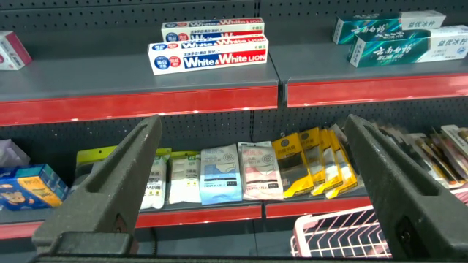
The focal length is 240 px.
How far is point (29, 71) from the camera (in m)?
0.45
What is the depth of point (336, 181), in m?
0.69
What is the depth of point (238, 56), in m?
0.43
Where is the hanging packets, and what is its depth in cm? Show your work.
Location: (219, 174)
Opposite edges: (200, 176), (239, 172)
Size in the image = √((239 - 200)² + (176 - 172)²) = 39 px
True size ≈ 11.6 cm
Depth = focal length · true size / size in the image = 240 · 11.6 / 39 = 71.4 cm
